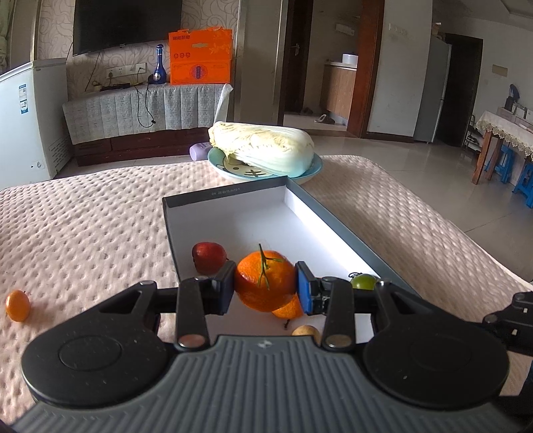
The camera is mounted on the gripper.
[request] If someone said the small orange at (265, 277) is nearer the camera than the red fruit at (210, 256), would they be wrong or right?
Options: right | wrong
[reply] right
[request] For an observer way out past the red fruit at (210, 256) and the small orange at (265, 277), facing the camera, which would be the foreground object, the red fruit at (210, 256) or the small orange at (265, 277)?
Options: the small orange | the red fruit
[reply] the red fruit
